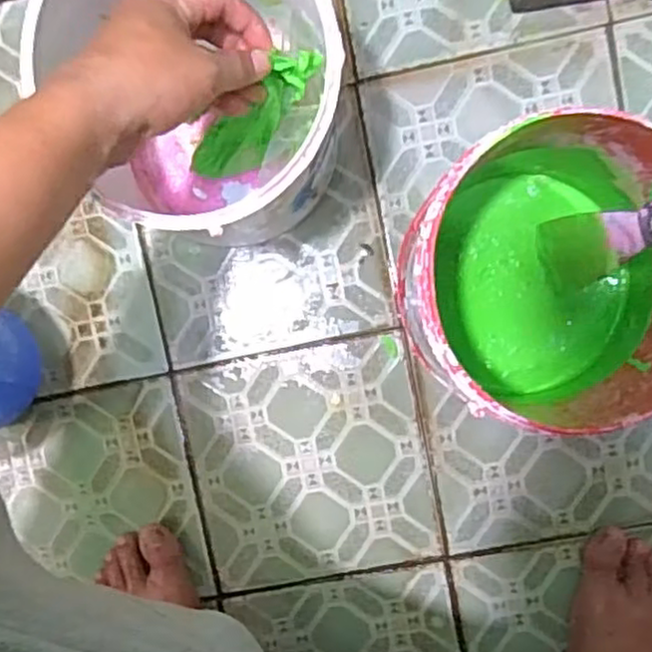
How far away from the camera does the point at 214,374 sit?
0.613m

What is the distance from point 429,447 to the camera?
1.972ft

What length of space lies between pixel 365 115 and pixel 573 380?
0.275m

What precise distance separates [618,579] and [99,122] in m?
0.522

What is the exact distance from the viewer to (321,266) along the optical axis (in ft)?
1.986

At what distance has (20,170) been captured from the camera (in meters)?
0.305

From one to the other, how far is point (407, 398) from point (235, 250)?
0.193m

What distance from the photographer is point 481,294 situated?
1.877 feet

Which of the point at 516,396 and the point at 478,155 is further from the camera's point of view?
the point at 516,396

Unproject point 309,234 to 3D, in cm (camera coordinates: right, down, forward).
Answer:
(-1.4, -7.4, 60.4)

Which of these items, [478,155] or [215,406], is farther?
[215,406]

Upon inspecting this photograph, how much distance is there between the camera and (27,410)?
0.619 meters

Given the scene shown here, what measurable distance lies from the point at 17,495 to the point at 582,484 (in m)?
0.504

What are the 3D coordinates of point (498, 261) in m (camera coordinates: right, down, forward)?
(0.138, -0.049, 0.572)

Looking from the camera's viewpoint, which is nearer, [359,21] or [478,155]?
[478,155]

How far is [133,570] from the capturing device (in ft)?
1.967

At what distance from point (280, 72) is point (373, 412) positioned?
283 millimetres

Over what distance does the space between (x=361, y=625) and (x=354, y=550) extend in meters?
0.069

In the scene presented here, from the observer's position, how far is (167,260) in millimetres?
612

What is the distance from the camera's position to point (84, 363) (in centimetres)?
61.6

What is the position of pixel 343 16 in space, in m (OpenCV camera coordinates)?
(0.014, -0.250, 0.602)
